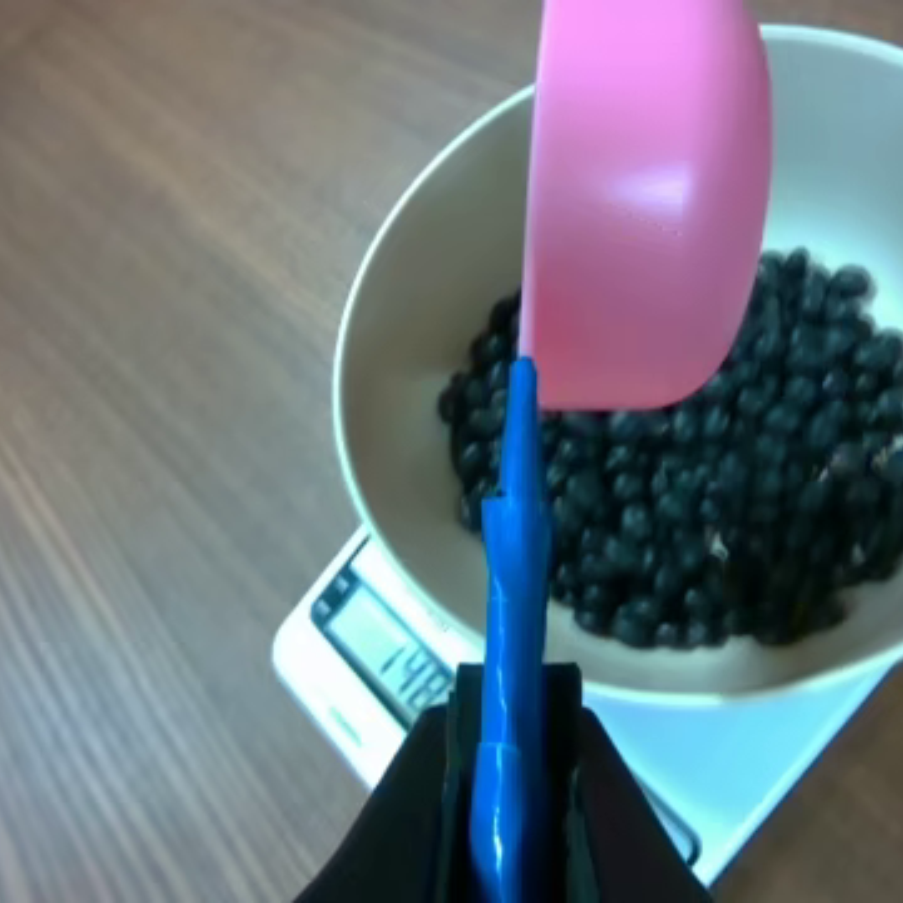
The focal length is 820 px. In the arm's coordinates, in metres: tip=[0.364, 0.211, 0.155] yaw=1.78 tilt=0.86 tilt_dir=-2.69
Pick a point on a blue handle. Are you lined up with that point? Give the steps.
Blue handle: at (507, 781)
Spot straight below the gripper: (511, 748)
Offset right in the image ≈ 0.006 m
Offset up in the image ≈ -0.003 m
Image right, in the arm's axes = (cos(yaw), sin(yaw)) = (cos(1.78), sin(1.78)) = (-0.208, 0.978)
Image up, in the arm's axes = (-sin(yaw), cos(yaw)) = (-0.978, -0.208)
Move = offset right × image right + offset up × image up = 0.006 × (-0.208, 0.978) + (-0.003) × (-0.978, -0.208) = (0.002, 0.006) m
Target = tip + move = (0.364, 0.211) + (0.002, 0.006) = (0.366, 0.217) m
Length of the move = √(0.002² + 0.006²) = 0.006 m
Lined up (within 0.02 m)? 0.006 < 0.02, so yes
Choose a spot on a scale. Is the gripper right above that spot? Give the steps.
Scale: at (367, 653)
Spot straight below the gripper: (511, 748)
Offset right in the image ≈ -0.092 m
Offset up in the image ≈ 0.038 m
Image right, in the arm's axes = (cos(yaw), sin(yaw)) = (cos(1.78), sin(1.78)) = (-0.208, 0.978)
Image up, in the arm's axes = (-sin(yaw), cos(yaw)) = (-0.978, -0.208)
Move = offset right × image right + offset up × image up = -0.092 × (-0.208, 0.978) + 0.038 × (-0.978, -0.208) = (-0.018, -0.098) m
Target = tip + move = (0.364, 0.211) + (-0.018, -0.098) = (0.346, 0.113) m
Length of the move = √((-0.018)² + (-0.098)²) = 0.100 m
Lined up (within 0.02 m)? 0.100 ≥ 0.02, so no
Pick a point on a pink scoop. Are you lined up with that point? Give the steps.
Pink scoop: at (653, 104)
Spot straight below the gripper: (511, 748)
Offset right in the image ≈ 0.023 m
Offset up in the image ≈ 0.079 m
Image right, in the arm's axes = (cos(yaw), sin(yaw)) = (cos(1.78), sin(1.78)) = (-0.208, 0.978)
Image up, in the arm's axes = (-sin(yaw), cos(yaw)) = (-0.978, -0.208)
Move = offset right × image right + offset up × image up = 0.023 × (-0.208, 0.978) + 0.079 × (-0.978, -0.208) = (-0.082, 0.006) m
Target = tip + move = (0.364, 0.211) + (-0.082, 0.006) = (0.282, 0.217) m
Length of the move = √((-0.082)² + 0.006²) = 0.082 m
Lined up (within 0.02 m)? 0.082 ≥ 0.02, so no
